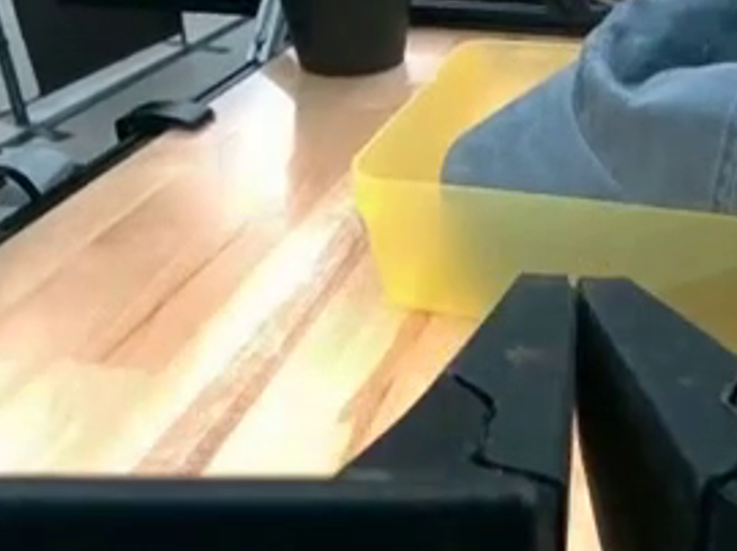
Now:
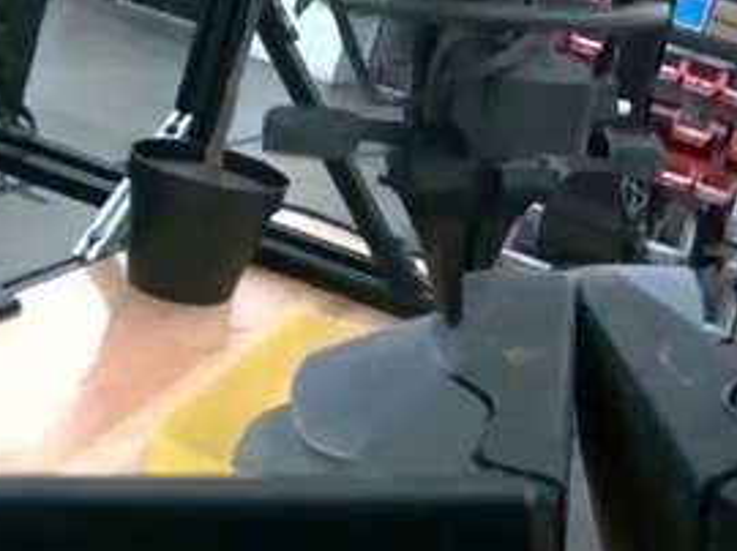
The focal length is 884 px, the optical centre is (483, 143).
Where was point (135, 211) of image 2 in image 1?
[284, 0]
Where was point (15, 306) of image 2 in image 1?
[209, 114]
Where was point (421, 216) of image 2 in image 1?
moved
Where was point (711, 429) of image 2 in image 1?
on the gripper
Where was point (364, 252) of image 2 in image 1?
out of view
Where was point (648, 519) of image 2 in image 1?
on the gripper
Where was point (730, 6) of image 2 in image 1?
out of view
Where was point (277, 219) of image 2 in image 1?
out of view
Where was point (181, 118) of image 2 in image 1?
out of view
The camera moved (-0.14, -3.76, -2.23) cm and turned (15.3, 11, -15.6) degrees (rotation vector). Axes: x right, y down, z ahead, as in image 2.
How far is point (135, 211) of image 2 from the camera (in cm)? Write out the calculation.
Same point in image 1: (284, 0)
Lens distortion: small
Without the rotation = (284, 0) rotated by (-15.3, -11, 15.6) degrees = (118, 160)
Parallax in y = 160 - 211 = -51 px
Pixels from centre = 160 - 143 = 17 px
Depth = (focal length × move down - pixels from centre × move ahead) / parallax = (884 × (-3.76) - 17 × (-2.23)) / (-51) = (-3323.84 - (-37.91)) / (-51) = -3285.93 / (-51) = 64.4 cm
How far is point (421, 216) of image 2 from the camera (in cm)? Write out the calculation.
Same point in image 1: it moved, so can't triangulate
Depth by eye ≈ 40.0 cm
